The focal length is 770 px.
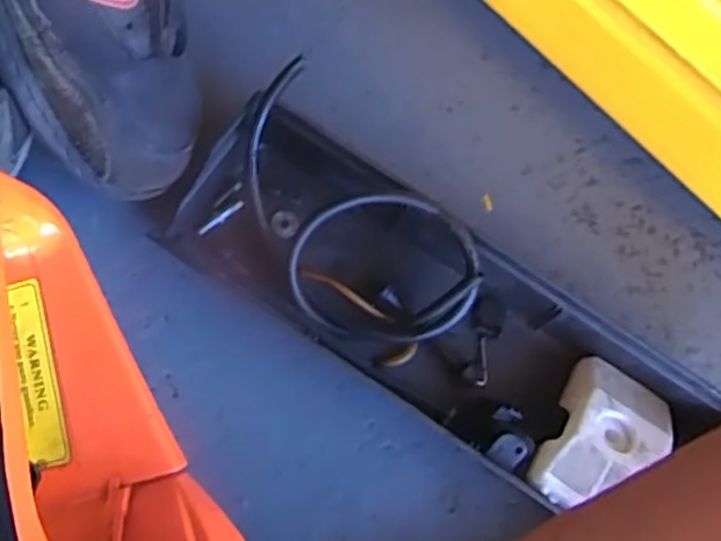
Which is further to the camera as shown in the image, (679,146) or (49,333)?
(679,146)

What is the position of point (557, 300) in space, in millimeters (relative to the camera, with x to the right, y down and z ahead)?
(95, 15, 393)

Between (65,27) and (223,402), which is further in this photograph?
(223,402)

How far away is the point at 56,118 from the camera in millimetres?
352

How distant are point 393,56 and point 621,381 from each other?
0.219 m

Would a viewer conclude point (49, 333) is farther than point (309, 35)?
No

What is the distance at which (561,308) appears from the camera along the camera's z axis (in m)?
0.395

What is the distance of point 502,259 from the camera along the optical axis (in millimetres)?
390

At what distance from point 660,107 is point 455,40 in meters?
0.119

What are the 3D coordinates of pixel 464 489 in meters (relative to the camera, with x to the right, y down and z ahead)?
(0.052, 0.112, 0.399)

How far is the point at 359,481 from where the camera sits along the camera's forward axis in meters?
0.392

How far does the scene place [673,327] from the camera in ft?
1.428

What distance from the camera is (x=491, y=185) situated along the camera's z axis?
1.468 ft

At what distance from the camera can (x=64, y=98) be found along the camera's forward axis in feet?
1.115

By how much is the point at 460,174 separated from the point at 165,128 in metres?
0.170

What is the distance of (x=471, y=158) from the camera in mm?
451

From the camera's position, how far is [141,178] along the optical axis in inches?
14.71

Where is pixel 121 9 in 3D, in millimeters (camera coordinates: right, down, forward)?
(-105, -114, 329)

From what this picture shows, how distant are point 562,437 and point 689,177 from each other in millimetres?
163

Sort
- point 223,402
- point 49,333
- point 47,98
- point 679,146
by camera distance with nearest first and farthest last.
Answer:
point 49,333, point 47,98, point 223,402, point 679,146

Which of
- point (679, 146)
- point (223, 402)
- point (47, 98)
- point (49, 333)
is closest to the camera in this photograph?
point (49, 333)

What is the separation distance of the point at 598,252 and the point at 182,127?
0.236m

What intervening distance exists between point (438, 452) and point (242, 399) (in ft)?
0.344
